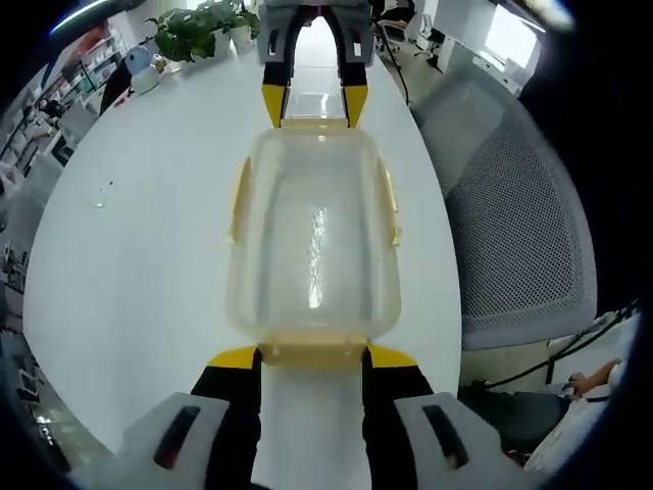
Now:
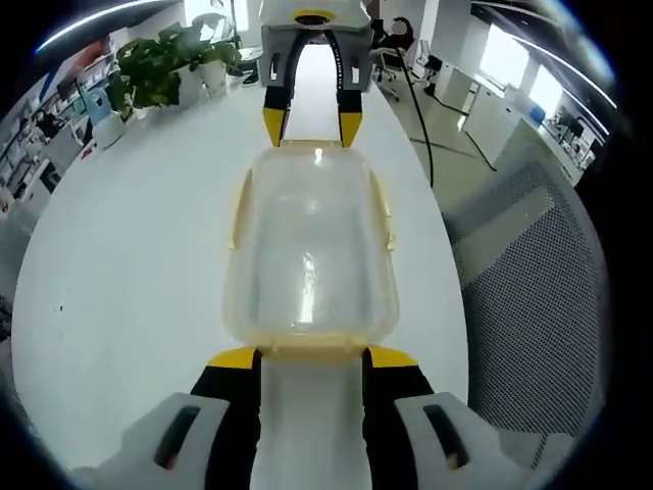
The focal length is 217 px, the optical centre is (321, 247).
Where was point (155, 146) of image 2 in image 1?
[199, 82]
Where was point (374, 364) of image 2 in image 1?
on the gripper
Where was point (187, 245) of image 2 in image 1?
[241, 115]
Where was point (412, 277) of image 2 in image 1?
[387, 128]
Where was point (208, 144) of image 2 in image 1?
[247, 76]
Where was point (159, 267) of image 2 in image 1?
[219, 128]
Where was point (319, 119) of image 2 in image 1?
[327, 63]
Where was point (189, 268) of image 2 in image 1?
[243, 124]
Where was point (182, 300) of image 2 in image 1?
[237, 137]
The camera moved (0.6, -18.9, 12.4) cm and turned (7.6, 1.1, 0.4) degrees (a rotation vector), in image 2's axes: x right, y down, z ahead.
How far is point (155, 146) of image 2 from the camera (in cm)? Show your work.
In image 1: (199, 82)
Lens distortion: too large to triangulate
Depth ≈ 33.2 cm
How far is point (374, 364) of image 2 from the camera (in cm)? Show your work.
In image 1: it moves with the camera, so can't triangulate
Depth ≈ 8.7 cm
